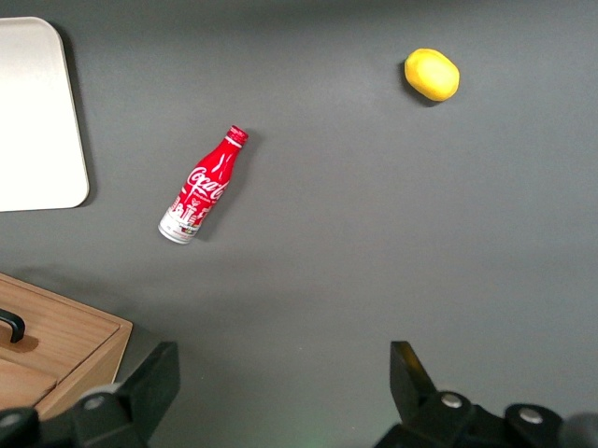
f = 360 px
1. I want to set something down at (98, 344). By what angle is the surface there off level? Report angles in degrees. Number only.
90
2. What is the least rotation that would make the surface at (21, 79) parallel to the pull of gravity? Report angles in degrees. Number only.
89
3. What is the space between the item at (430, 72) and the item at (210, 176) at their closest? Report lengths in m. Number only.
0.24
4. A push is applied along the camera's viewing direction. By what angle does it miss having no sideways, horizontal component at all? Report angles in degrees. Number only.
12
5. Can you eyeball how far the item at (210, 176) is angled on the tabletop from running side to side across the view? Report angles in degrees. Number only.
53
